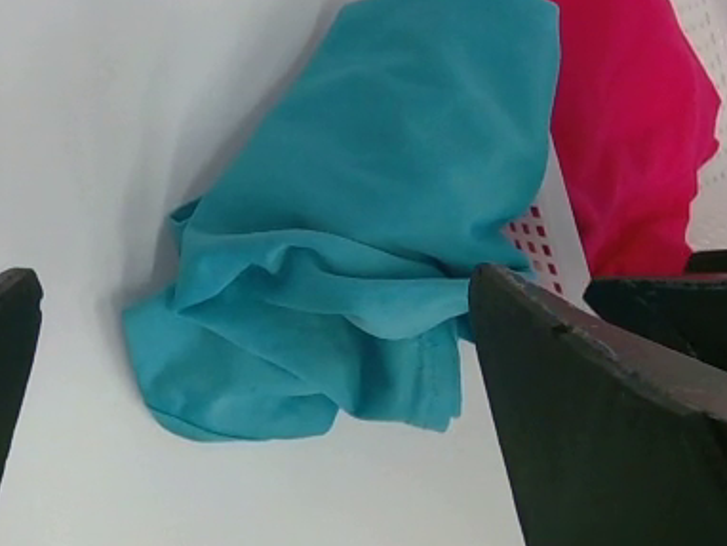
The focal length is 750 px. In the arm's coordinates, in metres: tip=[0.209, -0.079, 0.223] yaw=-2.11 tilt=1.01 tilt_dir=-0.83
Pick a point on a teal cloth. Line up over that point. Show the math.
Teal cloth: at (316, 301)
Where the gripper would land: (66, 262)
Error right in the picture ≈ 0.086 m
Error up in the picture ≈ -0.016 m
Picture right, in the arm's axes = (cos(yaw), sin(yaw)) = (cos(-2.11), sin(-2.11)) = (-0.513, -0.858)
Picture up, in the arm's axes = (-sin(yaw), cos(yaw)) = (0.858, -0.513)
Move = error right × picture right + error up × picture up = 0.086 × (-0.513, -0.858) + (-0.016) × (0.858, -0.513) = (-0.058, -0.066) m
New position = tip + move = (0.209, -0.079) + (-0.058, -0.066) = (0.151, -0.145) m
Distance to move = √((-0.058)² + (-0.066)²) = 0.088 m
Lined up already (within 0.02 m)? 0.088 ≥ 0.02, so no
